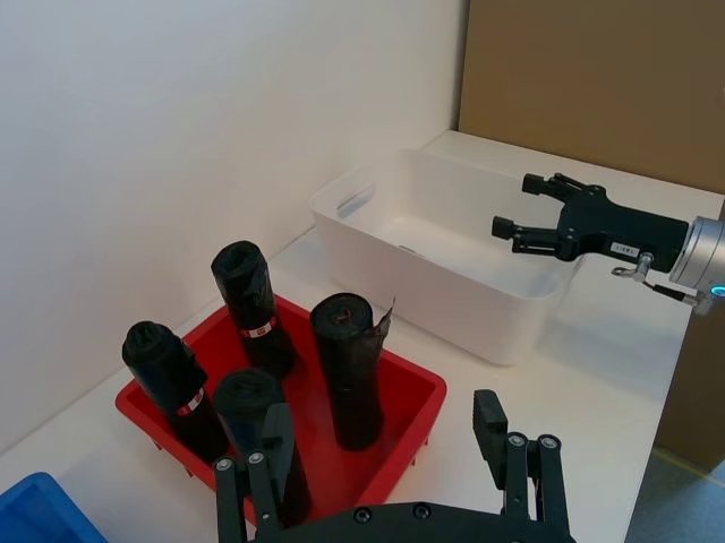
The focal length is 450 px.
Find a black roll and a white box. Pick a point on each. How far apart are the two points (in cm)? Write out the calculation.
Black roll: at (240, 270), depth ≈ 36.7 cm
White box: at (403, 223), depth ≈ 67.4 cm
Difference in the image plane ≈ 17.5 cm
Depth difference = 67.4 − 36.7 = 30.7 cm
Total distance = √(difference in the image plane² + depth difference²) = √(17.5² + 30.7²) = 35.3 cm
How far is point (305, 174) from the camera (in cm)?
63.6
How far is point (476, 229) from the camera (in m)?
0.62
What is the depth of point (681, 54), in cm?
65.2
